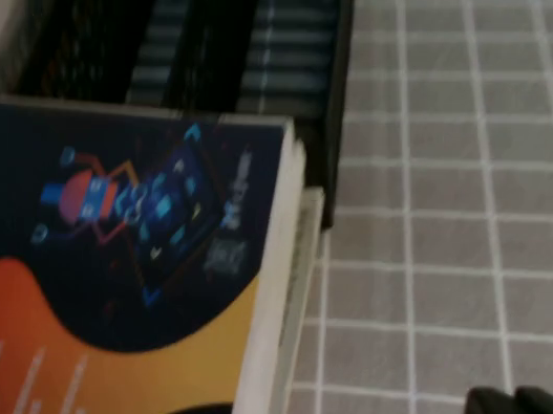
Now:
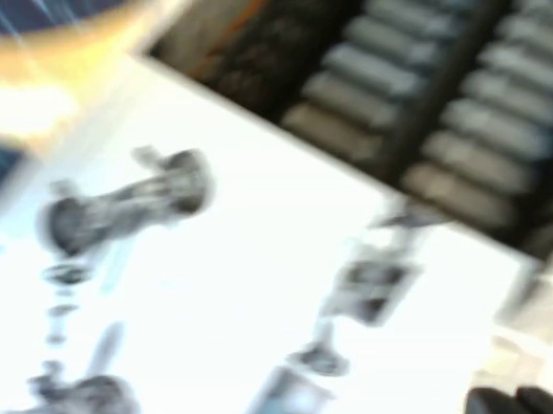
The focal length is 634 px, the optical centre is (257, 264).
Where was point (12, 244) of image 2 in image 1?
out of view
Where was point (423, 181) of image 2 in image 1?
hidden
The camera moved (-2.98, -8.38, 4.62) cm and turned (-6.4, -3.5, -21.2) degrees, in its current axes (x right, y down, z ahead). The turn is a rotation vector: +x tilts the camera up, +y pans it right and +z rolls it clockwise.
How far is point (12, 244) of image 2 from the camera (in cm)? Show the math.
Same point in image 1: out of view, so can't triangulate
Depth by eye ~ 23.0 cm
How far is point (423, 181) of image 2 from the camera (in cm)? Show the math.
Same point in image 1: hidden, so can't triangulate
Depth by eye ~ 36.6 cm
